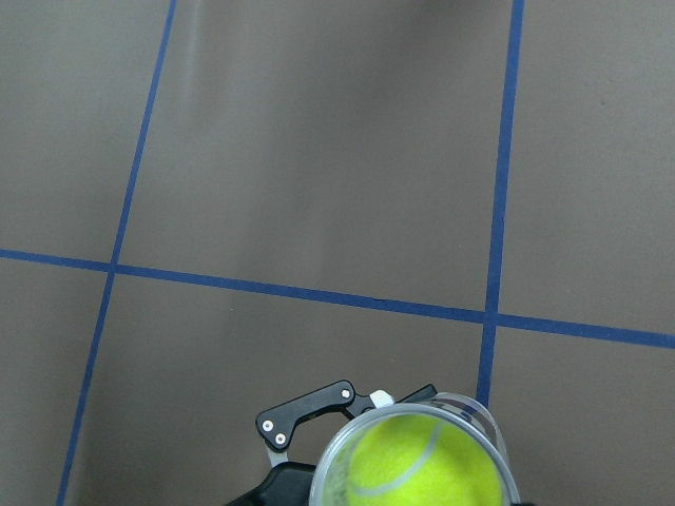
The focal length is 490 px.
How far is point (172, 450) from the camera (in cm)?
47.0
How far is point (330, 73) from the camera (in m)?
0.49
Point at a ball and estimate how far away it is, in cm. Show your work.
Pixel: (416, 459)
Opposite edges: (350, 460), (490, 460)
Apparent size = 490 - 350 = 140 px
Real size ≈ 6.3 cm
Depth = focal length · real size / apparent size = 490 · 6.3 / 140 = 22.1 cm
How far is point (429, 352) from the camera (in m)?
0.41
